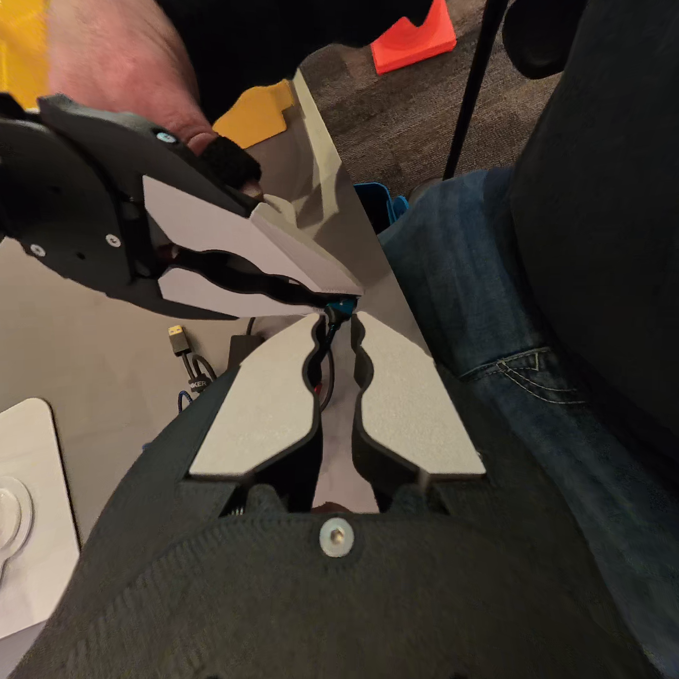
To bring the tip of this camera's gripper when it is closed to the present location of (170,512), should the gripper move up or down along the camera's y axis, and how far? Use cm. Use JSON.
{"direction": "down", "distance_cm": 4.4}

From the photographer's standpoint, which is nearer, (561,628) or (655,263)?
(561,628)

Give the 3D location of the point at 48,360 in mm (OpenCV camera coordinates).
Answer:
(-349, 25, 341)

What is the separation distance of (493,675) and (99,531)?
0.220ft

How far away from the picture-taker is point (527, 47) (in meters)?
0.22

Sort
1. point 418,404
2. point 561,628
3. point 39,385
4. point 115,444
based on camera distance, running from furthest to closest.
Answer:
point 39,385, point 115,444, point 418,404, point 561,628

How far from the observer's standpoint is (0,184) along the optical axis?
0.11m

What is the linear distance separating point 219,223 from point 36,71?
478mm

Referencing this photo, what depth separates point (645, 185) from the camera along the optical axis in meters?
0.13

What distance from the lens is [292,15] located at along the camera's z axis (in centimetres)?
17.1

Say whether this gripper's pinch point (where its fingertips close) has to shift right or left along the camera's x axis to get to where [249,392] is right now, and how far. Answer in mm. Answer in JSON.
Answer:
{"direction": "left", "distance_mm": 26}

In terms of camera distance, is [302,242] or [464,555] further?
[302,242]

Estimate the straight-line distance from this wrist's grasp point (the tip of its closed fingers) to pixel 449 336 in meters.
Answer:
0.20

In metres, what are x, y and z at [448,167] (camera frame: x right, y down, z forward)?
(0.300, -0.474, 0.784)

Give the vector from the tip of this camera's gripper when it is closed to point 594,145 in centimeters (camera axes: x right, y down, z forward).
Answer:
(13.4, -9.2, 0.8)

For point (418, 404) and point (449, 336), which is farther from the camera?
point (449, 336)

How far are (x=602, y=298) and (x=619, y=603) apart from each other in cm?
23.0

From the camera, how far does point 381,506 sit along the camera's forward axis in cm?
24.7

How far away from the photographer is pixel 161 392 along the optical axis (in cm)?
30.6

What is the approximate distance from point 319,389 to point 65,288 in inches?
13.72

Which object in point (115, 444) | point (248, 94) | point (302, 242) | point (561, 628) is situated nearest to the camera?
point (561, 628)

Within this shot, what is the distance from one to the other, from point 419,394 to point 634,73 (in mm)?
175

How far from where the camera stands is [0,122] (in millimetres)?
97

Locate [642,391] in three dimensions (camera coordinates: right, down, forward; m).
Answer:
(0.174, 0.030, 0.164)

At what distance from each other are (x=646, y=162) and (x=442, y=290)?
7.10 inches

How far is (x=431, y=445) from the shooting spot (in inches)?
2.69

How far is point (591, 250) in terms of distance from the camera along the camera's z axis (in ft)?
0.54
